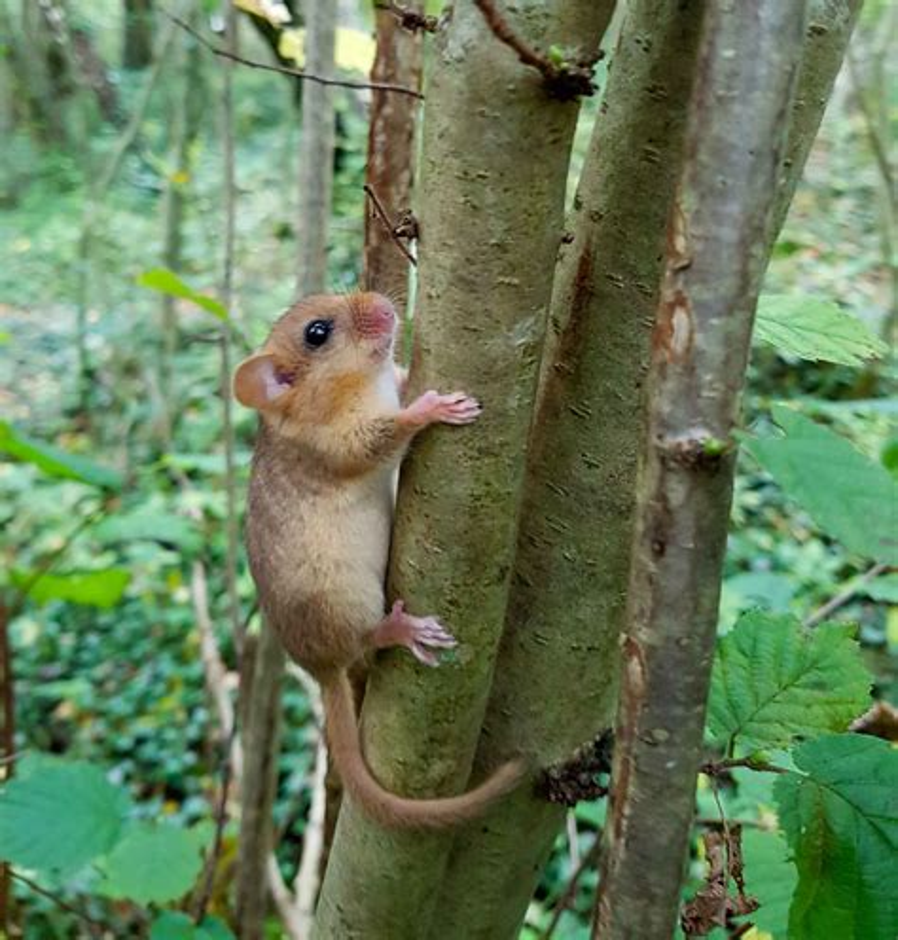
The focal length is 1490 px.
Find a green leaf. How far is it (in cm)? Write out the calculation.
Position in the image: (785, 681)
Edge pixels: (711, 698), (862, 664)
Size in pixels = √((862 - 711)² + (698 - 664)²) = 155 px
Real size ≈ 3.2 cm
Distance = focal length × real size / size in pixels = 1490 × 3.2 / 155 = 30.8 cm
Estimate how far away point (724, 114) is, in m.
0.216
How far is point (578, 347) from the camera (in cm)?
28.4
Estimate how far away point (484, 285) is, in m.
0.260
